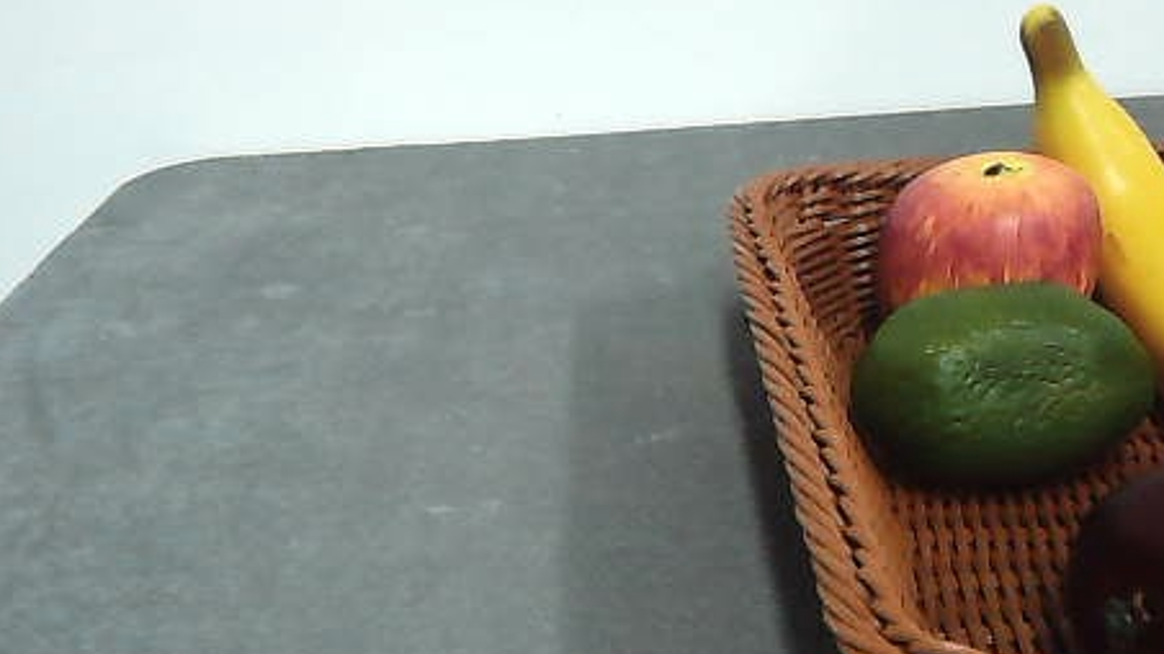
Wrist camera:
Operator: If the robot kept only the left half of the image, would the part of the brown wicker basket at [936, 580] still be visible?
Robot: No.
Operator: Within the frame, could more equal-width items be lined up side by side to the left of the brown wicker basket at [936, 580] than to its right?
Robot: Yes.
